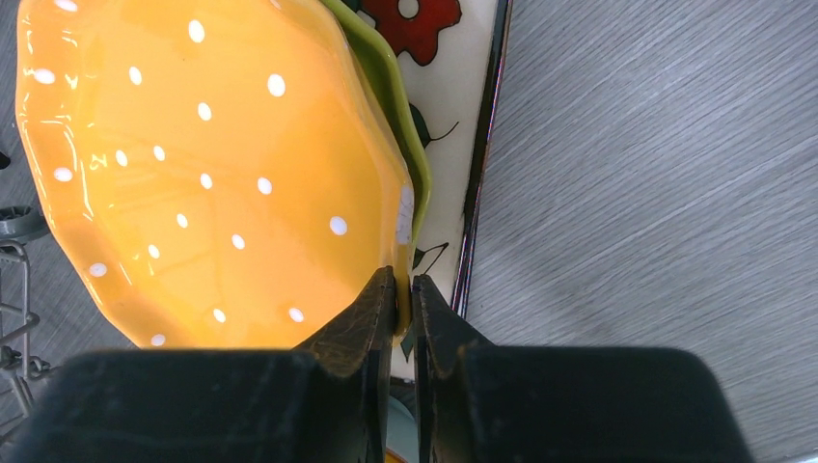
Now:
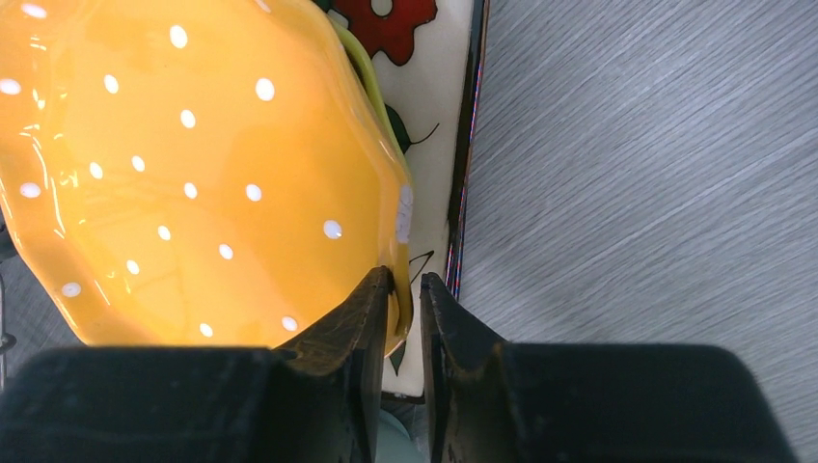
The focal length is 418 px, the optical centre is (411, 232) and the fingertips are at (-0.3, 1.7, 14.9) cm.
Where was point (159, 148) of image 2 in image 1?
[178, 138]
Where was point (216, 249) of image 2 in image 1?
[229, 239]
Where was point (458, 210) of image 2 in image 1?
[473, 204]
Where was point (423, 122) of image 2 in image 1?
[444, 120]
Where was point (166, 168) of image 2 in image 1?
[184, 158]
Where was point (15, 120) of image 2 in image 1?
[49, 108]
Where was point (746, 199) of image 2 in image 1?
[746, 201]
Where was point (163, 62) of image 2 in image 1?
[182, 55]
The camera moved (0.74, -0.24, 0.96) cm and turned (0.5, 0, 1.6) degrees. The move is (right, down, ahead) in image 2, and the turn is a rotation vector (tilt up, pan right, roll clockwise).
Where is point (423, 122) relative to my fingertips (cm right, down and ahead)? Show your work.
Match in image 1: (444, 120)
Lens distortion: small
With the camera's turn undone = (444, 120) rotated by (-0.5, 0, -1.6) degrees = (441, 123)
Disparity in x = 441 - 423 = 18 px
Pixels from centre = 441 - 411 = 30 px
Depth = (focal length * move right - pixels from centre * move ahead) / disparity = (418 * 0.74 - 30 * 0.96) / 18 = (309.32 - 28.8) / 18 = 280.52 / 18 = 15.6 cm
Right of the camera = (x - centre x) * depth / focal length = (423 - 411) * 15.6 / 418 = 0.4 cm
Down from the camera = (y - centre y) * depth / focal length = (122 - 232) * 15.6 / 418 = -4.1 cm
From the fingertips = (right, down, depth) - fingertips = (0.4, -4.1, 15.6) - (-0.3, 1.7, 14.9) = (0.7, -5.8, 0.7) cm
Between the fingers? no
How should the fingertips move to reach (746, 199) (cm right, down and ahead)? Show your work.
Match in image 1: (746, 201)
Lens distortion: small
With the camera's turn undone = (746, 201) rotated by (-0.5, 0, -1.6) degrees = (745, 195)
Disparity in y = 195 - 199 = -4 px, too small to triangulate
Depth by eye ≈ 17.2 cm
Right of the camera ≈ 14.0 cm
Down from the camera ≈ -1.4 cm
From the fingertips = (right, down, depth) - fingertips = (14.0, -1.4, 17.2) - (-0.3, 1.7, 14.9) = (14.3, -3.1, 2.3) cm
Between the fingers? no
